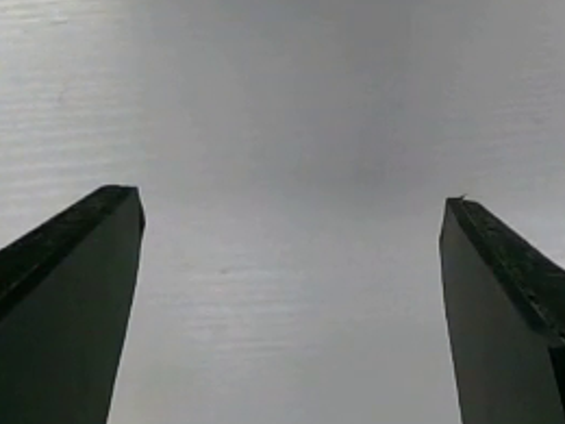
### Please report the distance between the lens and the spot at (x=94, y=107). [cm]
roughly 30.2 centimeters

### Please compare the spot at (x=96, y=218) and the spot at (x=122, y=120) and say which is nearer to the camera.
the spot at (x=96, y=218)

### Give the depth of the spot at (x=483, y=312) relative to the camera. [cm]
roughly 10.9 centimeters

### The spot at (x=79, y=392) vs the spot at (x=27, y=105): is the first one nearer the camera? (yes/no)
yes

